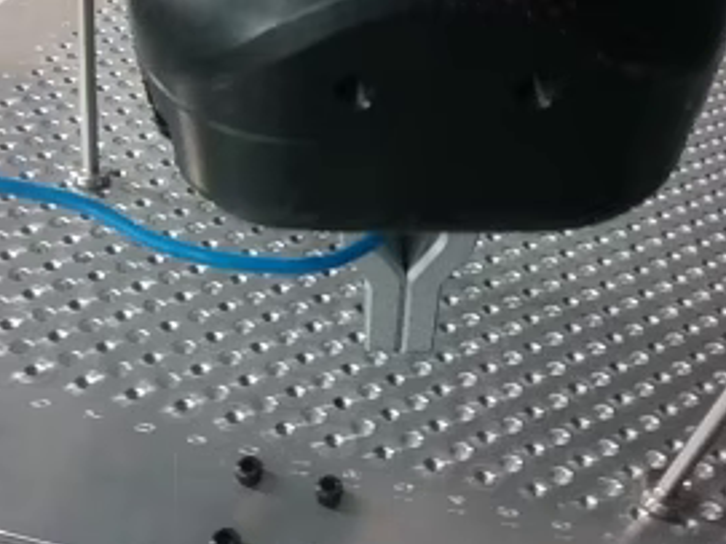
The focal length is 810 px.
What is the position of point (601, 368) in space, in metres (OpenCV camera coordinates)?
(0.109, 0.044, 0.375)

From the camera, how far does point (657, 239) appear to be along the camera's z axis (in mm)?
464

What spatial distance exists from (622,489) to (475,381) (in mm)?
72

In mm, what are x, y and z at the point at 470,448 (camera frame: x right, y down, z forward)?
(43, 71, 327)

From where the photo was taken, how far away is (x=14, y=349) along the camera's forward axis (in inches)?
12.74

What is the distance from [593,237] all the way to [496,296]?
87mm

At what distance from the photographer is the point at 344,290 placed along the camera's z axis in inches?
15.26

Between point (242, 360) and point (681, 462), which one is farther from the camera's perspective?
point (242, 360)

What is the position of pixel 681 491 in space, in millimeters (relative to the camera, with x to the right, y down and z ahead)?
(127, 88, 331)

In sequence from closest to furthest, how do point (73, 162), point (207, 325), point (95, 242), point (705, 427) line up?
1. point (705, 427)
2. point (207, 325)
3. point (95, 242)
4. point (73, 162)

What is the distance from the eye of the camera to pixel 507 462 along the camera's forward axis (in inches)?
12.91

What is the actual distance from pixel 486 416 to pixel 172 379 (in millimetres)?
130

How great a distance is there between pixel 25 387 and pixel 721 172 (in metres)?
0.441

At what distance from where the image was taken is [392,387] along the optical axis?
34.3cm

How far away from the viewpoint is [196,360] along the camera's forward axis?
335 millimetres

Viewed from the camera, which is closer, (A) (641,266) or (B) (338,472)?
(B) (338,472)

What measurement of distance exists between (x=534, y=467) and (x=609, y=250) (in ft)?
0.541

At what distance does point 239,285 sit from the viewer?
0.374 meters

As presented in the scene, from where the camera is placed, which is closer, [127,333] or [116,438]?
[116,438]

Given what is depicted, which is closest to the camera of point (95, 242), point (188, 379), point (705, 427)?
point (705, 427)

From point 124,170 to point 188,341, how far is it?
128mm

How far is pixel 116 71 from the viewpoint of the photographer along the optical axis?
1.649 ft

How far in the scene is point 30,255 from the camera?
36.3 cm
